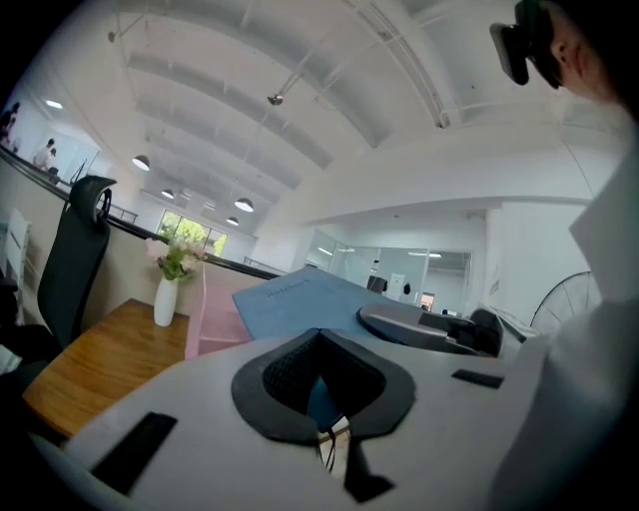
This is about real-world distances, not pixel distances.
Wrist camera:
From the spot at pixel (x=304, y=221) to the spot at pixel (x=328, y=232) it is 1.16 m.
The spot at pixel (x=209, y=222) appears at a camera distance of 4.58 m.
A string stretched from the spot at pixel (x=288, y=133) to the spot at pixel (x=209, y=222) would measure 4.08 m.
